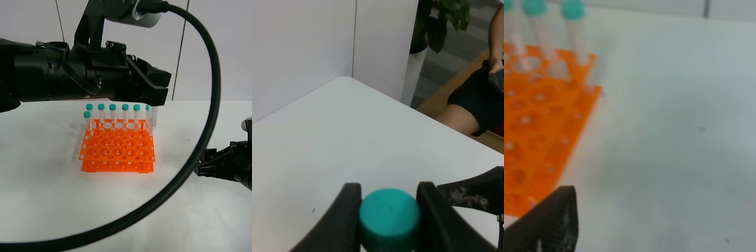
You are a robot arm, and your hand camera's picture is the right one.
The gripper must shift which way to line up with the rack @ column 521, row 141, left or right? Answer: Left!
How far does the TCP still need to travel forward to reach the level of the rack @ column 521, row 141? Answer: Roughly 5.9 in.
